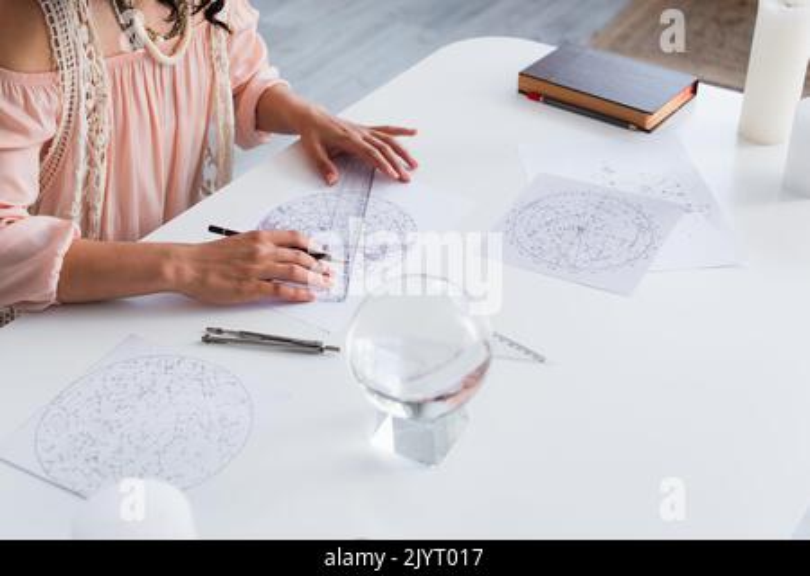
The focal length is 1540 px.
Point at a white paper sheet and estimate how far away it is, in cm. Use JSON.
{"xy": [648, 180], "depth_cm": 153.3}
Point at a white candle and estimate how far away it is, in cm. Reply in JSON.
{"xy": [135, 513], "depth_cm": 105.7}
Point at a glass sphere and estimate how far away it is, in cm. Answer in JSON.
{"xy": [418, 348], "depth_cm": 115.9}
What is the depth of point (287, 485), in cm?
117.7
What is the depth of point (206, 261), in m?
1.36
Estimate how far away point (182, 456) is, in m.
1.20
